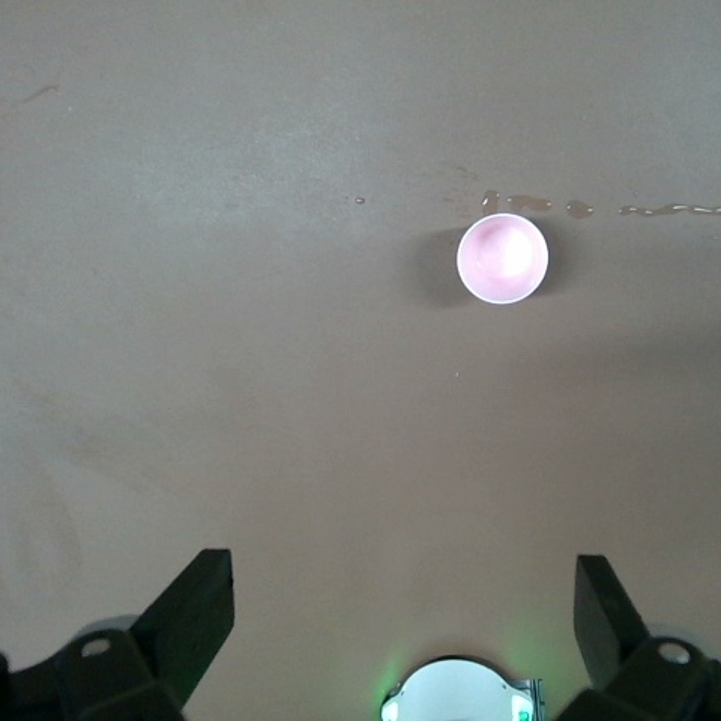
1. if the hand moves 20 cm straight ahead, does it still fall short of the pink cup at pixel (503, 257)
Yes.
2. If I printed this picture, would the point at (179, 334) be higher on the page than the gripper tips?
Yes.
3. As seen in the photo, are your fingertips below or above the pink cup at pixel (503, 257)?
In the photo, the fingertips are below the pink cup at pixel (503, 257).
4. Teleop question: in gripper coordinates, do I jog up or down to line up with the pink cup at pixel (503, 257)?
Shift up.
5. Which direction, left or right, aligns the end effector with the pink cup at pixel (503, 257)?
Should be right.
